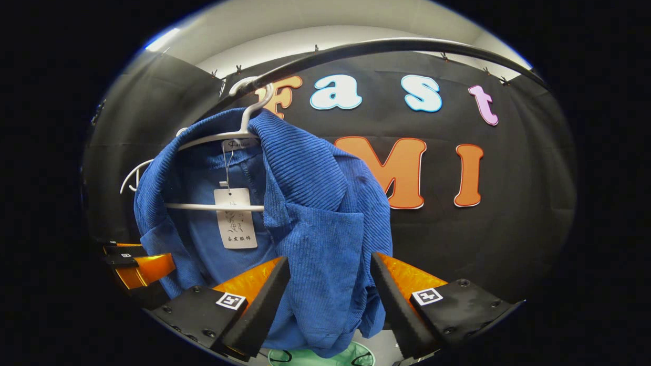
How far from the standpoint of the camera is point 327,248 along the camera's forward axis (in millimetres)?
184

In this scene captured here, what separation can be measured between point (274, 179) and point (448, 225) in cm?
75.1

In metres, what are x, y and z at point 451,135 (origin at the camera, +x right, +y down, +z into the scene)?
(0.559, -0.243, 0.565)

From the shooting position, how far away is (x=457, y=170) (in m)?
0.563

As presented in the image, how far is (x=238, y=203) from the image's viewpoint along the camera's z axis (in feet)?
0.676

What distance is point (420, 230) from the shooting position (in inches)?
23.95

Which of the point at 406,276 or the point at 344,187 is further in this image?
the point at 344,187

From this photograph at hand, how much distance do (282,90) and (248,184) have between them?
0.802 meters

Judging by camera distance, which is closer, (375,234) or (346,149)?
(375,234)

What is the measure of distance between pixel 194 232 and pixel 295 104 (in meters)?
0.774

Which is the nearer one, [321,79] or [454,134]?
[454,134]

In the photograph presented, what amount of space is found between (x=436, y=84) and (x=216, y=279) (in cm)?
114.0

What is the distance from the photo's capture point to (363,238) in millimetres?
220

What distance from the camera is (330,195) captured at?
0.639ft

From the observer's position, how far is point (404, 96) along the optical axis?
624 mm

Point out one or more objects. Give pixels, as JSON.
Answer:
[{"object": "green hamper", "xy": [324, 357]}]

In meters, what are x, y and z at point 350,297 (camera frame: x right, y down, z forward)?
(0.036, 0.192, 0.193)

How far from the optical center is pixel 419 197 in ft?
2.001
